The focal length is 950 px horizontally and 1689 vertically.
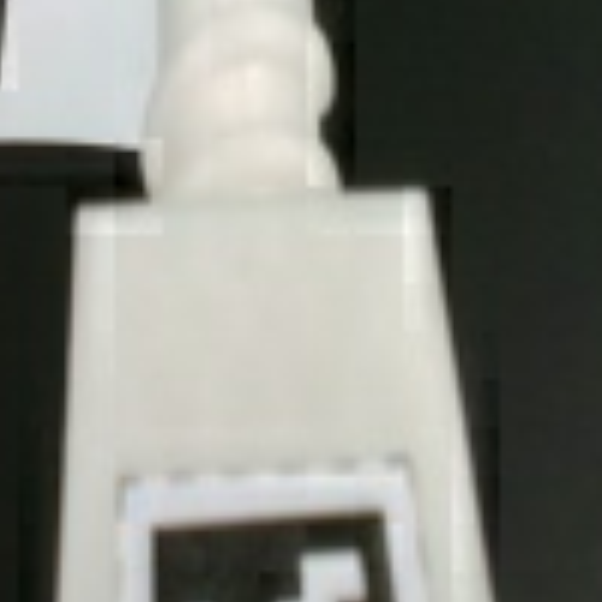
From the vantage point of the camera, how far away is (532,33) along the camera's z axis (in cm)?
25.2

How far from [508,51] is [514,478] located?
0.077 m

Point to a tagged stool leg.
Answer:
(261, 424)

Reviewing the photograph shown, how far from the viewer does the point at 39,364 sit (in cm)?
19.3

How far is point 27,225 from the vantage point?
207mm

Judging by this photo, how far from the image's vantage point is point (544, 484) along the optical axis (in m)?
0.196

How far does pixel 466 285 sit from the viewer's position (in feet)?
0.703

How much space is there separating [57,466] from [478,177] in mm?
106

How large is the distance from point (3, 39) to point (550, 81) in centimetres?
13.7

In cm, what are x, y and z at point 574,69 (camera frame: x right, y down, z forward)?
(6.9, -3.3, 24.7)

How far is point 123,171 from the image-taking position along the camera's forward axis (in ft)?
0.711

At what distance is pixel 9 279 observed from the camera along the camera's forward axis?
0.201 metres

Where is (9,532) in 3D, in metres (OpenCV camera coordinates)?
(-0.055, 0.025, 0.177)

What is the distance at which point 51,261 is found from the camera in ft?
0.669
